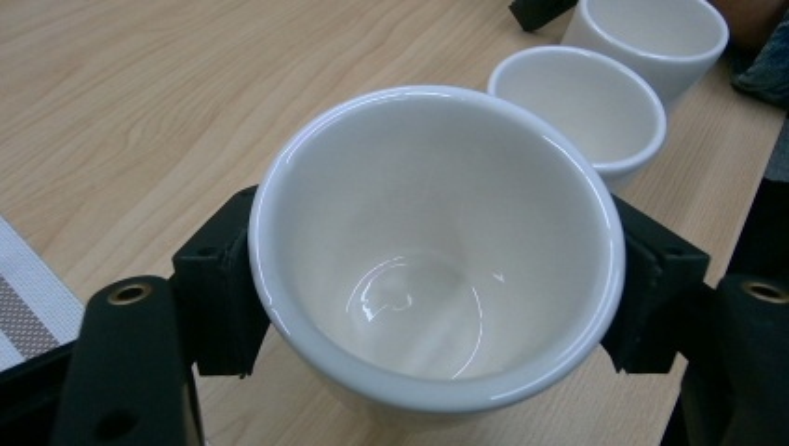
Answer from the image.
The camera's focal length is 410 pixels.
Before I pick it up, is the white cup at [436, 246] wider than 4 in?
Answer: Nope
